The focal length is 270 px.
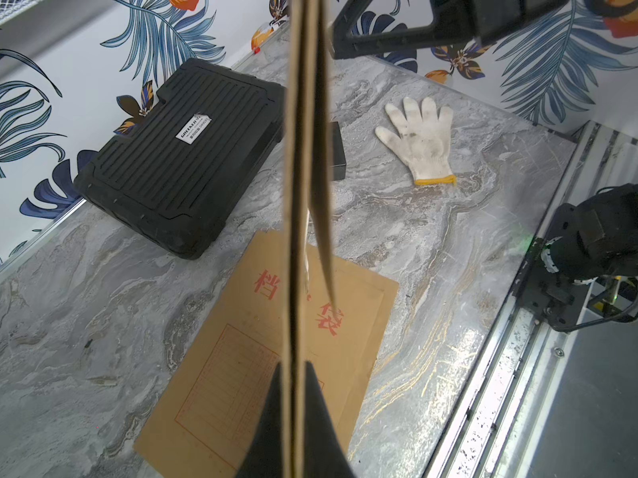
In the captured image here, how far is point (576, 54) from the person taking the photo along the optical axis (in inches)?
19.44

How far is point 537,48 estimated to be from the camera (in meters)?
0.518

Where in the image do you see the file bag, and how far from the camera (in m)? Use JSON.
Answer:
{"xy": [295, 165], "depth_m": 0.064}

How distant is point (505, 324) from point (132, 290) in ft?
1.942

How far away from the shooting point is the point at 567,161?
1.725ft

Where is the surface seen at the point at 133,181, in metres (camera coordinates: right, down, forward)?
(-0.319, -0.093, 0.429)

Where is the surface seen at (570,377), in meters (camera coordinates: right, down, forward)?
(0.332, 0.171, 0.395)

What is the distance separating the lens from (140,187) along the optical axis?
0.424 meters

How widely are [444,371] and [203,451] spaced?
34.2cm

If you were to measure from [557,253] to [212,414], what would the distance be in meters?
0.540

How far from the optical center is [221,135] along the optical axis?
0.465 m

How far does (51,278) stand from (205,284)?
11.36 inches

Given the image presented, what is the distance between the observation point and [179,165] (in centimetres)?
44.1

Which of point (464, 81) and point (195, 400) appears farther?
point (464, 81)

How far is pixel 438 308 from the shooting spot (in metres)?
0.430

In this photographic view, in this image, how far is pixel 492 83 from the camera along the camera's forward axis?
60.7cm

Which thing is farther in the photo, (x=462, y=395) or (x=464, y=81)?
(x=464, y=81)

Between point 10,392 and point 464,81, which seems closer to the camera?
point 10,392
